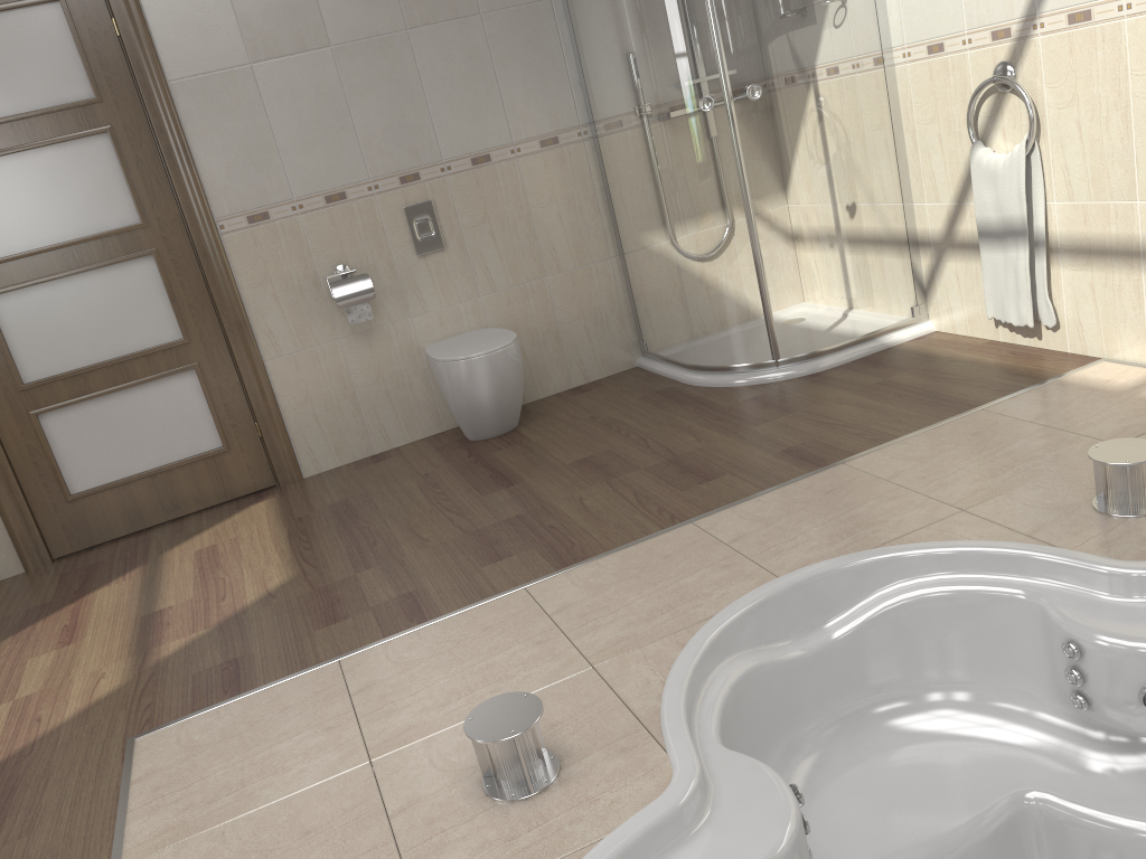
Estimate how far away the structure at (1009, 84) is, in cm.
319.2
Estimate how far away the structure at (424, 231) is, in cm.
400.5
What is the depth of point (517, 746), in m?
1.764
